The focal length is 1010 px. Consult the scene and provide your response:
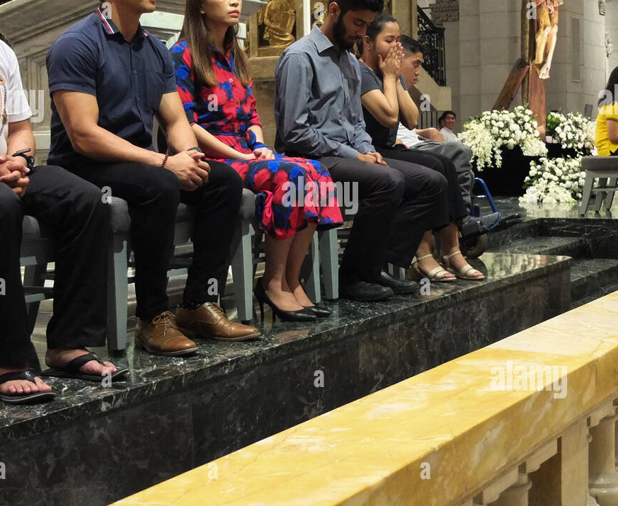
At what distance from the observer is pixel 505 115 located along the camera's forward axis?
10867 millimetres

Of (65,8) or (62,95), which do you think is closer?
(62,95)

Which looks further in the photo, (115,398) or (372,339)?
(372,339)

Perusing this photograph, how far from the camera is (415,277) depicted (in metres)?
5.46

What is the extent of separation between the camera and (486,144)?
10.8 metres

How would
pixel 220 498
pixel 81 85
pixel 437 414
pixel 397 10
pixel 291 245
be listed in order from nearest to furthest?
pixel 220 498
pixel 437 414
pixel 81 85
pixel 291 245
pixel 397 10

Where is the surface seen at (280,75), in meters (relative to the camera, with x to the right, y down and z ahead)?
(-0.13, -0.79, 4.45)

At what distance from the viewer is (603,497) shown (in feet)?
7.10

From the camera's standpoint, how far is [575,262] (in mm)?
7989

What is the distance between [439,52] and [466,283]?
11.6 metres

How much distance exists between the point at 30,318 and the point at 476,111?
12.7 metres

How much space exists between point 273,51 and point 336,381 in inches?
173

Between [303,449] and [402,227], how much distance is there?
129 inches

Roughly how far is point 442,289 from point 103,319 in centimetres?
221

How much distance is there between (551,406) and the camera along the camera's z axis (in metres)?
1.85

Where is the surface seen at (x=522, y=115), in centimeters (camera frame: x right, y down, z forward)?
(233, -150, 1094)

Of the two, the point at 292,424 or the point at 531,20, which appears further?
the point at 531,20

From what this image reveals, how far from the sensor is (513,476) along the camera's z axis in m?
1.77

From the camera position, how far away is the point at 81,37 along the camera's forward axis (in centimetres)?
343

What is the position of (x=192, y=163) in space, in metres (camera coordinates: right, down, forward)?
(-0.40, -0.31, 3.48)

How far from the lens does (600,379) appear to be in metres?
2.06

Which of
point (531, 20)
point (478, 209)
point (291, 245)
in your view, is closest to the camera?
point (291, 245)

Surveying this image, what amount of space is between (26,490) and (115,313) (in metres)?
0.81
